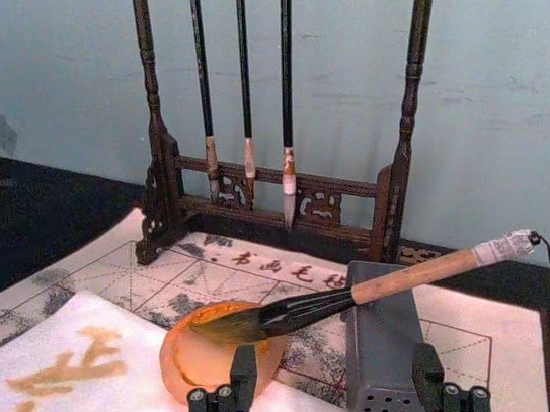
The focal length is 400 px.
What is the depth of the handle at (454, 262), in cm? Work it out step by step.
True span: about 11.3 cm
Edges: (351, 293), (530, 240)
Span in pixels = sqrt((530 - 351)^2 + (293 - 240)^2) = 187 px
Distance = focal length * true span / span in pixels = 400 * 11.3 / 187 = 24.2 cm
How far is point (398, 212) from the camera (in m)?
0.344
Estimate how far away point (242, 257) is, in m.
0.444
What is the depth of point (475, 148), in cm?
41.6
